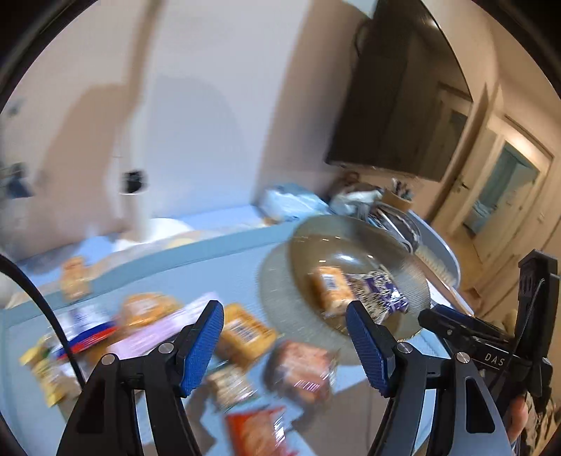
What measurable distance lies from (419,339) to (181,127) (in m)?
0.58

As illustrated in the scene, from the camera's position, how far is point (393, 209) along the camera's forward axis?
0.53m

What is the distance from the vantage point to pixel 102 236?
335mm

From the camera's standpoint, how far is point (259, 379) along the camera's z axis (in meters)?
0.24

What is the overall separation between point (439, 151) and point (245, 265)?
913mm

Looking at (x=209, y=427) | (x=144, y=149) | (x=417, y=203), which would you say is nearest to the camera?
(x=209, y=427)

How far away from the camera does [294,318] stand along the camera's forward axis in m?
0.32

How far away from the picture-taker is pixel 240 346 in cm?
21.9

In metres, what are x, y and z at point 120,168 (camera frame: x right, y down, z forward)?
(-0.284, -0.140, 0.282)

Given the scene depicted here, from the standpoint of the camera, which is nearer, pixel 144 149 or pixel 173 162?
pixel 144 149

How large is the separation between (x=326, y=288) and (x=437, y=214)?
174.9cm

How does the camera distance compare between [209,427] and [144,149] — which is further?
[144,149]

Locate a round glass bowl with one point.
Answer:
(309, 242)

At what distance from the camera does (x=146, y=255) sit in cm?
30.7

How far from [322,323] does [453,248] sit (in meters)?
2.97

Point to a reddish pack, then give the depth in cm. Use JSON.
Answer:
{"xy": [302, 368], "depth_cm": 22.9}

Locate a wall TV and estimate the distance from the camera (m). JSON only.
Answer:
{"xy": [396, 102], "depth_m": 0.374}

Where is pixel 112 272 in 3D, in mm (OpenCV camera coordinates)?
(-273, 38, 268)

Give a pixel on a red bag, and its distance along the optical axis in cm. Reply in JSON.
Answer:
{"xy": [256, 433], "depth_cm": 16.5}

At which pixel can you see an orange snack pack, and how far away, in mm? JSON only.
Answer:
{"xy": [330, 286], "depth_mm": 328}

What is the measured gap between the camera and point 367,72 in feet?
0.95

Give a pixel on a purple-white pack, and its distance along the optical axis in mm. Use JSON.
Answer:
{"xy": [382, 289], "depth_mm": 324}

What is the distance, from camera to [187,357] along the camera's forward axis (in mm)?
70
